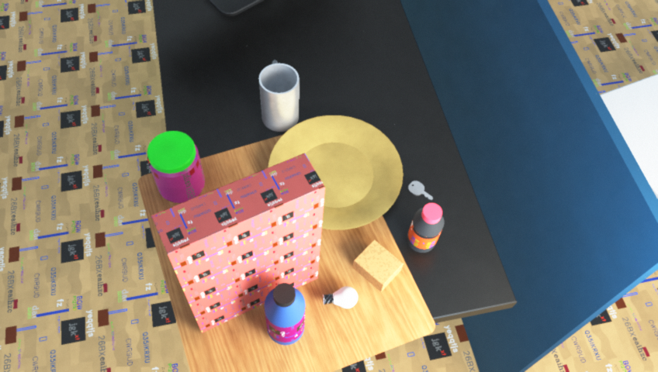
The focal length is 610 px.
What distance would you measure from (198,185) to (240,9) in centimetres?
44.3

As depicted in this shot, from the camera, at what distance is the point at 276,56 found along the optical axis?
1231 mm

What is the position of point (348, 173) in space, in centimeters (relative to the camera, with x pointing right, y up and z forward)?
(3.5, 2.3, 109.4)

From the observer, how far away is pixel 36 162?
208.9 centimetres

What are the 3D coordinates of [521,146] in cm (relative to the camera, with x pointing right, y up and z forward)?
(41.0, 8.5, 131.1)

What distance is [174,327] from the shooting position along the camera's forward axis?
182.3 cm

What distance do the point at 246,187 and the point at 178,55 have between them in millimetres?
586

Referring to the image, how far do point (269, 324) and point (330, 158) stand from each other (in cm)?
34.9

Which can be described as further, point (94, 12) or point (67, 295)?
point (94, 12)

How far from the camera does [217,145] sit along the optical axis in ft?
3.662

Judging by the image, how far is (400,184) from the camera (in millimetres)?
1069

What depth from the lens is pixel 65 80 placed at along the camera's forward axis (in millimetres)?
2271

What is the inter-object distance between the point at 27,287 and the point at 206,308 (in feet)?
4.093

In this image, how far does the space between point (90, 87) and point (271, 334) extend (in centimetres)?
166.2

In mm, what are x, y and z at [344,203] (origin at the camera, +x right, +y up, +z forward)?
(27, -30, 1062)

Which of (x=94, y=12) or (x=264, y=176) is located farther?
(x=94, y=12)

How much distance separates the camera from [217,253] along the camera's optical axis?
74.7 cm

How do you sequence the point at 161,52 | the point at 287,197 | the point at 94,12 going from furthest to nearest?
the point at 94,12 → the point at 161,52 → the point at 287,197

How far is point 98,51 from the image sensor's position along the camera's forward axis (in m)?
2.350

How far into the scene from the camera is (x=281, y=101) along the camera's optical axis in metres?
1.062

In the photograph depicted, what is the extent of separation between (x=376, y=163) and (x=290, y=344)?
1.176 feet

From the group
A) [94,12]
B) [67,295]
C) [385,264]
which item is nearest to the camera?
[385,264]
